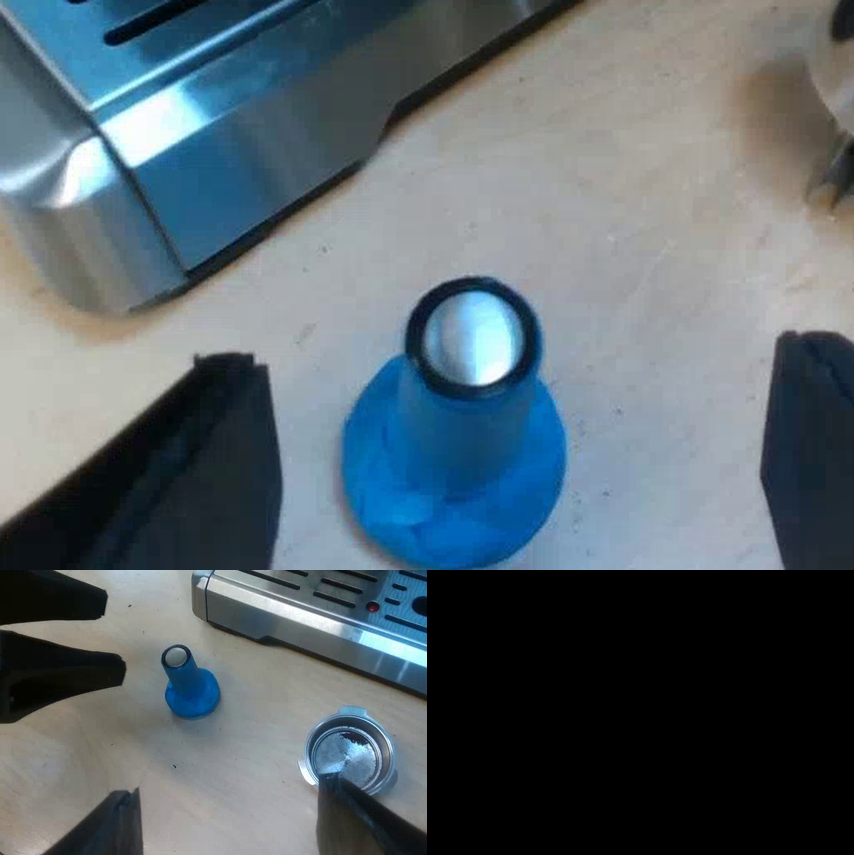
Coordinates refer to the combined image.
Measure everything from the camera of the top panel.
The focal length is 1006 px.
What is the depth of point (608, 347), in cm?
25.7
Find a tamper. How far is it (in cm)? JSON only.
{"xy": [455, 462], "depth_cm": 19.6}
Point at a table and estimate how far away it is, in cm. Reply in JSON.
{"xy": [663, 220], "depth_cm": 27.9}
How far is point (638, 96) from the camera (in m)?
0.30
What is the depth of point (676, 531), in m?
0.23
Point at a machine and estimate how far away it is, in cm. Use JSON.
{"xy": [280, 20], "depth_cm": 23.4}
